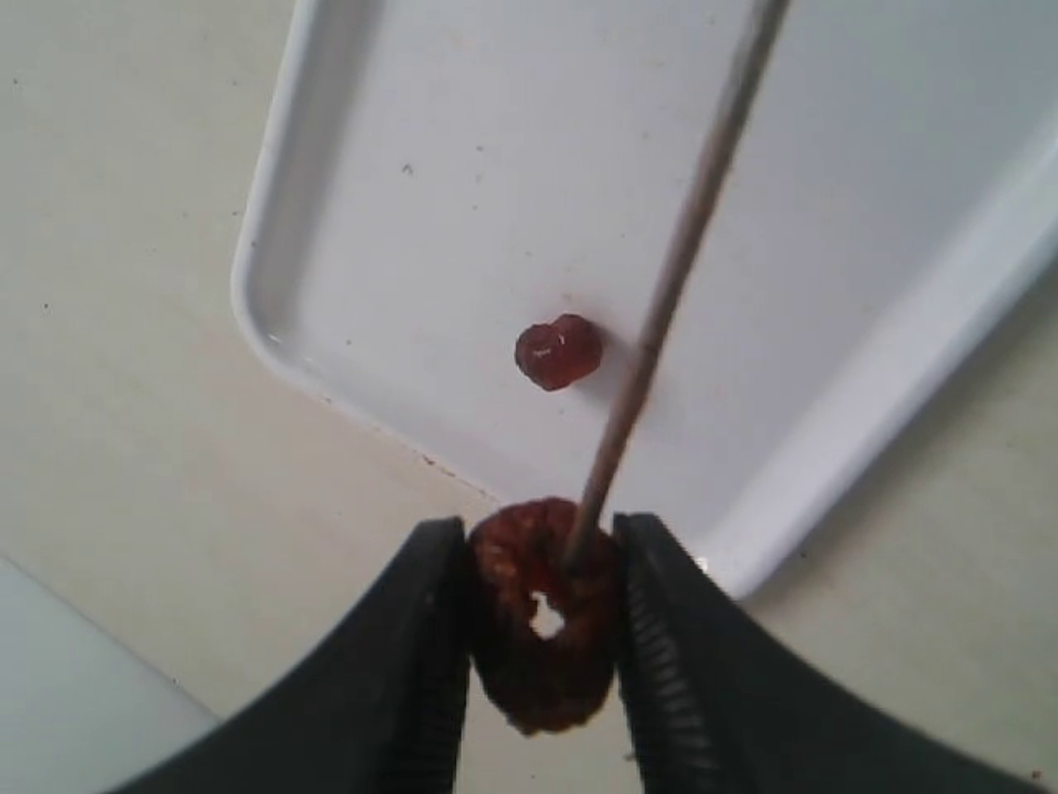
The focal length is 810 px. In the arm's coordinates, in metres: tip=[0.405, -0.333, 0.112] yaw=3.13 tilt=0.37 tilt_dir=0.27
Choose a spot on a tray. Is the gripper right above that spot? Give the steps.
Tray: at (475, 164)
Spot straight below the gripper: (537, 577)
Error right in the picture ≈ -0.062 m
Error up in the picture ≈ 0.029 m
Picture right, in the arm's axes = (cos(yaw), sin(yaw)) = (cos(3.13), sin(3.13)) = (-1.000, 0.012)
Picture up, in the arm's axes = (-sin(yaw), cos(yaw)) = (-0.012, -1.000)
Move = error right × picture right + error up × picture up = -0.062 × (-1.000, 0.012) + 0.029 × (-0.012, -1.000) = (0.062, -0.030) m
Goal = tip + move = (0.405, -0.333) + (0.062, -0.030) = (0.467, -0.363) m
Distance to move = √(0.062² + (-0.030)²) = 0.069 m
Lined up (within 0.02 m)? 0.069 ≥ 0.02, so no
